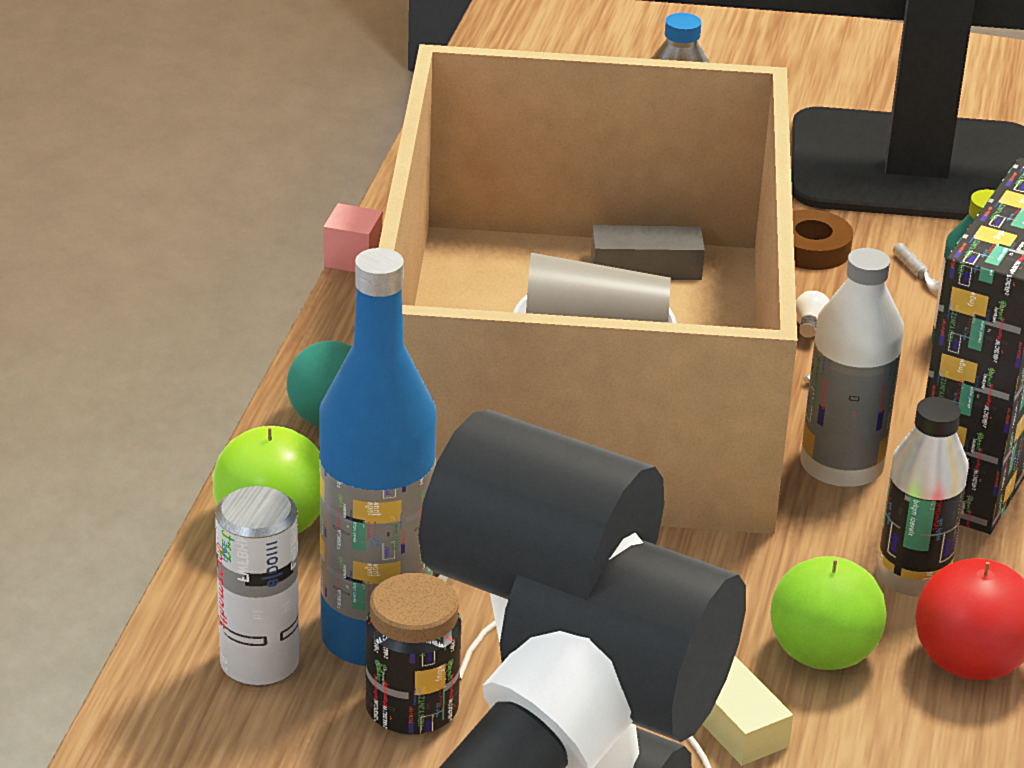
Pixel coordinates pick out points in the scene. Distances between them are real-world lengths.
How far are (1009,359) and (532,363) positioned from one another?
334 mm

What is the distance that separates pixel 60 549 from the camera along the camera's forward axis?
3.154 meters

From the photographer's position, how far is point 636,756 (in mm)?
1491

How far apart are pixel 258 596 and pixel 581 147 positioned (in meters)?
0.625

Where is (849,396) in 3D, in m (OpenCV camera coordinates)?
(0.246, 0.009, 1.957)

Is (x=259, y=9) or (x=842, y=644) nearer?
(x=842, y=644)

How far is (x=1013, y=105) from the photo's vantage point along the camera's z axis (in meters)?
2.500

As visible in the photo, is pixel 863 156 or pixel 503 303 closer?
pixel 503 303

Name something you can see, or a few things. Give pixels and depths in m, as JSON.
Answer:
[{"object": "can", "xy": [257, 585], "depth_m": 1.742}]

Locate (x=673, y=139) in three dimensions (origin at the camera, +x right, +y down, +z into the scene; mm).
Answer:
(133, -202, 2216)

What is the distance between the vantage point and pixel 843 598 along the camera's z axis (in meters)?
1.789

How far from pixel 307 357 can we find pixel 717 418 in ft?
1.054

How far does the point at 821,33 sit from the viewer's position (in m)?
2.606

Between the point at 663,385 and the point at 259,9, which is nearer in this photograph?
the point at 663,385

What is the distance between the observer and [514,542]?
129.7 centimetres

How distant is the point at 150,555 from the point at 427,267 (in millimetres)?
1033

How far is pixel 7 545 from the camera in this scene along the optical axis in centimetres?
315.6

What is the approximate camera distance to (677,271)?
222.1cm
